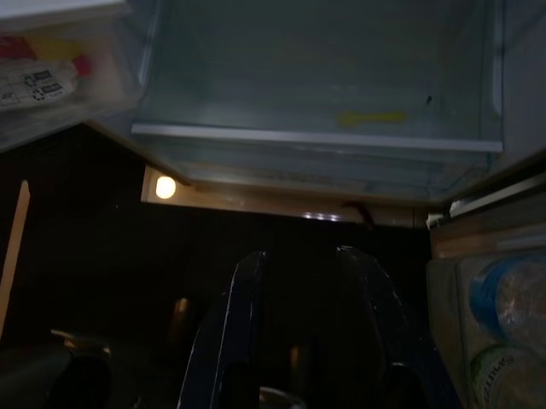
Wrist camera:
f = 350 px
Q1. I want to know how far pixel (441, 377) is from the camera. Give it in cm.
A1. 6.3 cm

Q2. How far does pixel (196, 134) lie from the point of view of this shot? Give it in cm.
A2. 44.0 cm

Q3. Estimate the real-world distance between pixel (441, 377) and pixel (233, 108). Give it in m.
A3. 0.652 m

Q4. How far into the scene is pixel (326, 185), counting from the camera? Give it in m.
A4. 0.590 m

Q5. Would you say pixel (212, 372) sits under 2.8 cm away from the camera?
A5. no

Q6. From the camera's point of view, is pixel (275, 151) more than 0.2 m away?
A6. yes

